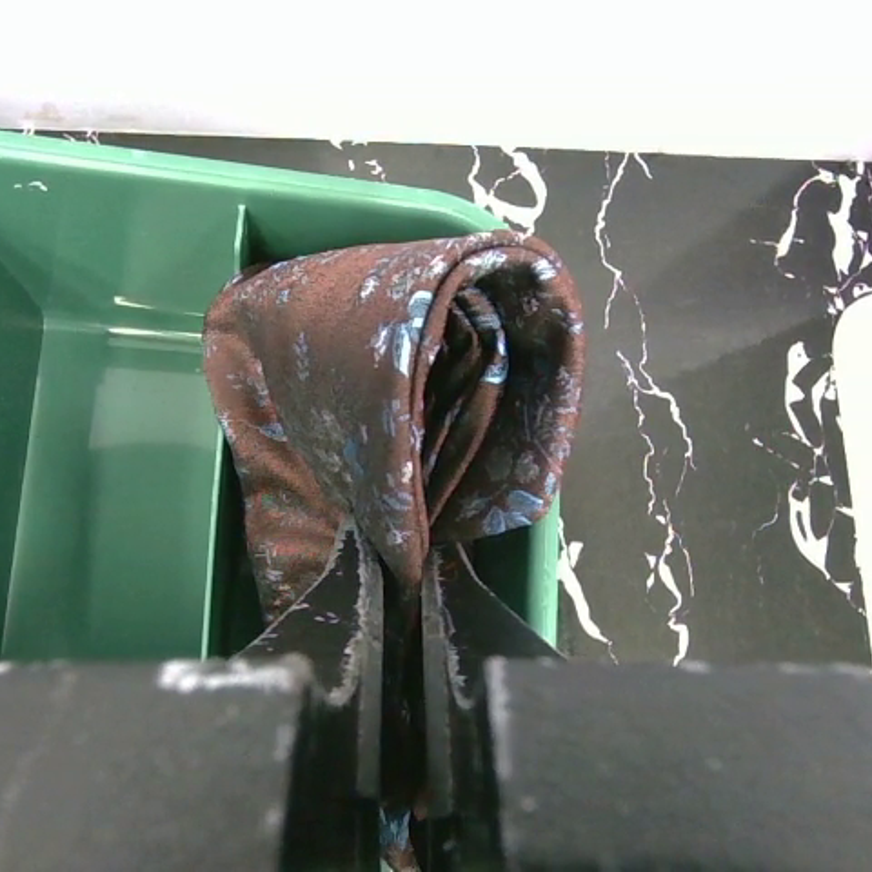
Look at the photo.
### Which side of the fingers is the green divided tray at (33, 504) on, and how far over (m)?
Left 0.103m

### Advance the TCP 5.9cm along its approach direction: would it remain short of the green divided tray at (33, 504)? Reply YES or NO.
NO

